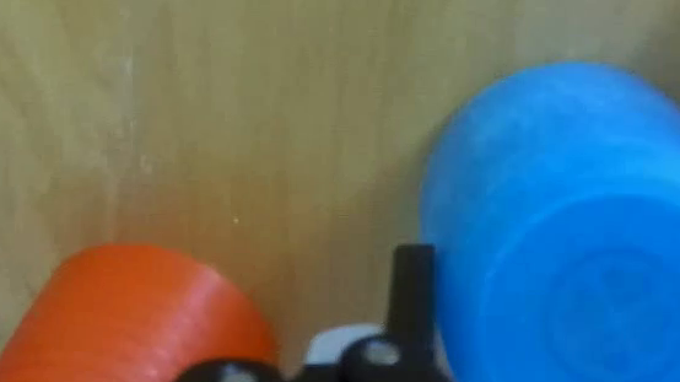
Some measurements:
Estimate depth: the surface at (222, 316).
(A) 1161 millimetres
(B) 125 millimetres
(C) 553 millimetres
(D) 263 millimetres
D

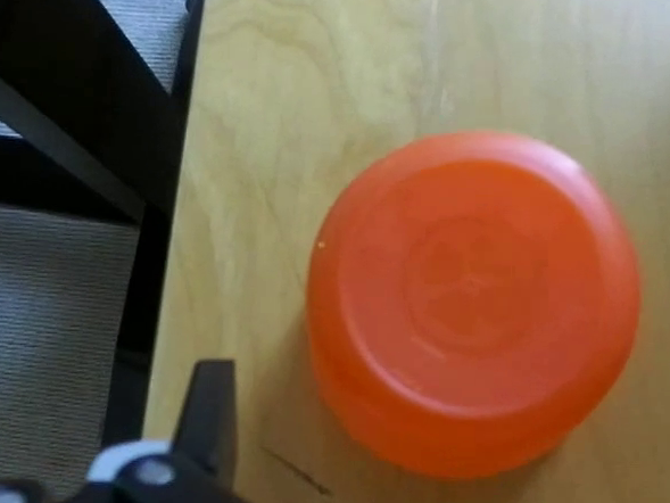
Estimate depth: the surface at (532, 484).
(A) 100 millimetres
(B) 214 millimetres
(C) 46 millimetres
B

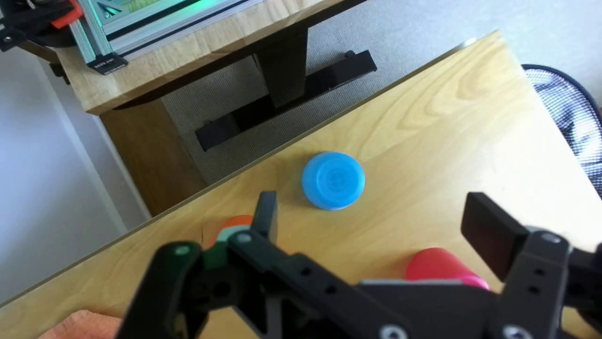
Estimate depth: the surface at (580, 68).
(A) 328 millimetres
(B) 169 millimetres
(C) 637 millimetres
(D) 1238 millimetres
D

